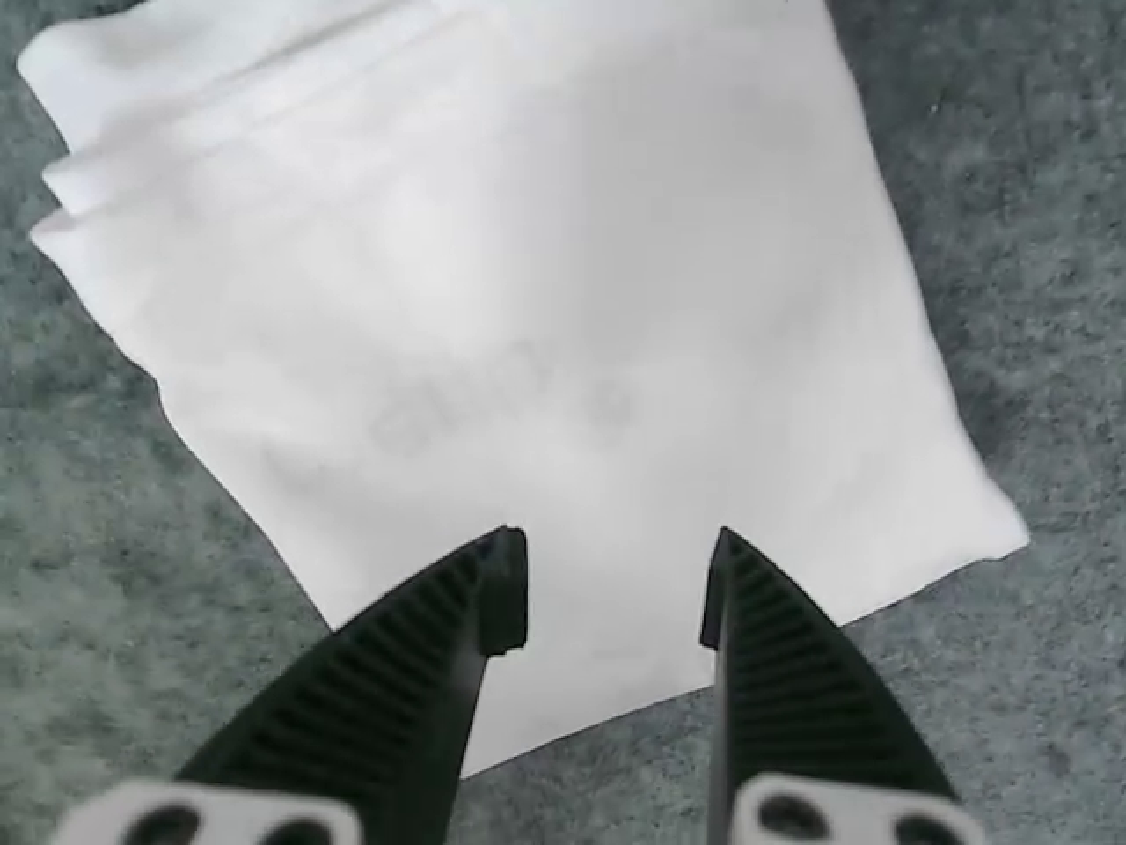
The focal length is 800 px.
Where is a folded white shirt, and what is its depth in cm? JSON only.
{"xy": [530, 300], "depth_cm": 16.5}
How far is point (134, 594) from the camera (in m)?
0.191
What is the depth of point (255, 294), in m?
0.167
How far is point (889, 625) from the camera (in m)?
0.195
